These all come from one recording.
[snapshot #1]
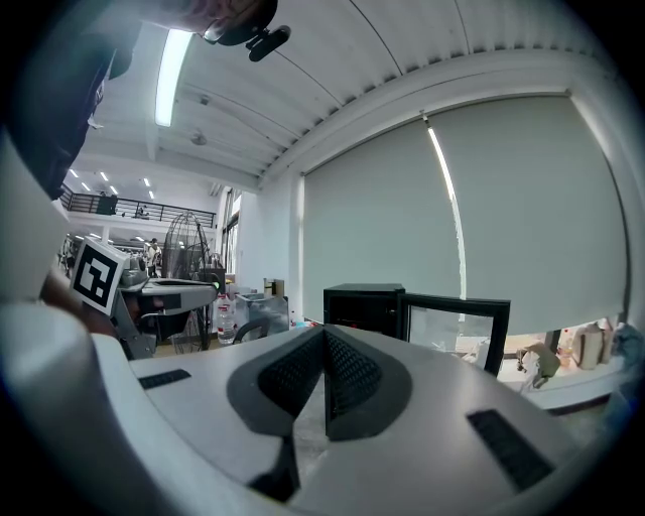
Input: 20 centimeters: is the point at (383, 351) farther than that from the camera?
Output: no
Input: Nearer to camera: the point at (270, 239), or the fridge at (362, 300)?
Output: the fridge at (362, 300)
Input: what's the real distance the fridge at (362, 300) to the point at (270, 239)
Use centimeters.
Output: 211.0 centimeters
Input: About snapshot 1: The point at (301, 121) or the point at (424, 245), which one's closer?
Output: the point at (424, 245)
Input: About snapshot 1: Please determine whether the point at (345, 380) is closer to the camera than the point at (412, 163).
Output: yes
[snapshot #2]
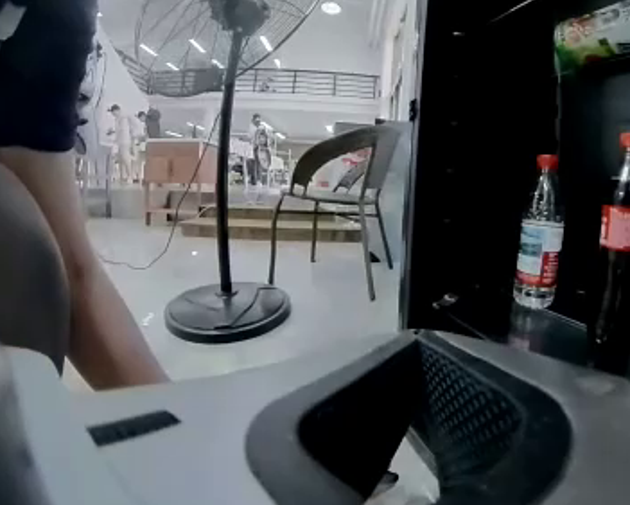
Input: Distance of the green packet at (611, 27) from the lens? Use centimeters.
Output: 14.1 centimeters
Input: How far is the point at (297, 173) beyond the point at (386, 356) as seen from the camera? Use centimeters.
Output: 94.0 centimeters
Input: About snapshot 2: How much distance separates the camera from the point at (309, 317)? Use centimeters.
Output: 95.4 centimeters
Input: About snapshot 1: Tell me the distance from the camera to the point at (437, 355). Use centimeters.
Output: 6.1 centimeters
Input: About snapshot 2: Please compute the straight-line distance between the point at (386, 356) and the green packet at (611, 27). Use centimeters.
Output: 51.4 centimeters
